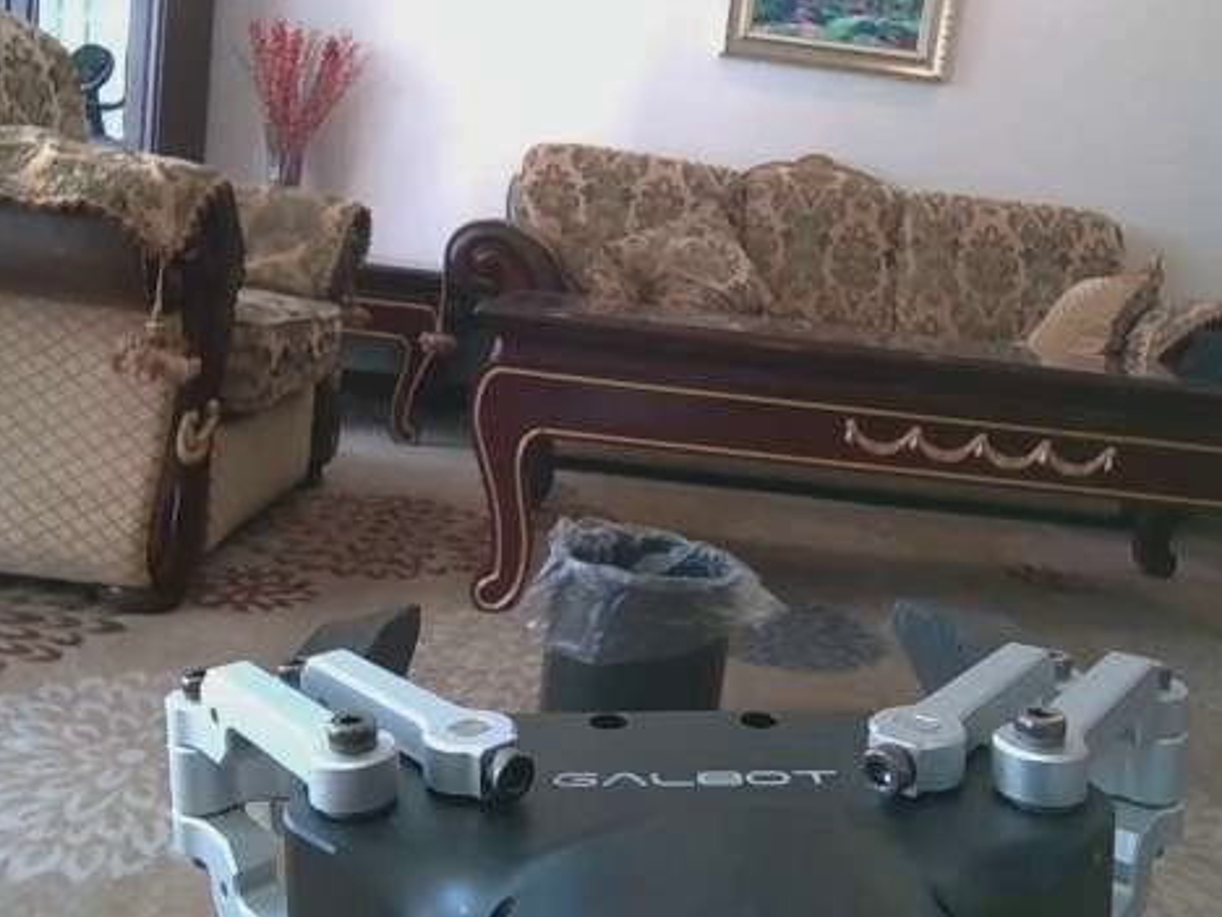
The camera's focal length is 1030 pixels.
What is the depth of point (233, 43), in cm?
351.4
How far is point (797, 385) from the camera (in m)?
1.633
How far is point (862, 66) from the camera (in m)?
3.540
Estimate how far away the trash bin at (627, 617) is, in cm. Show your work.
Physical span ≈ 24.3 cm
Edges: (532, 612), (754, 624)
Span in the image = √((754 - 532)² + (624 - 612)²) = 222 px
Distance = focal length × physical span / span in the image = 1030 × 24.3 / 222 = 112.7 cm
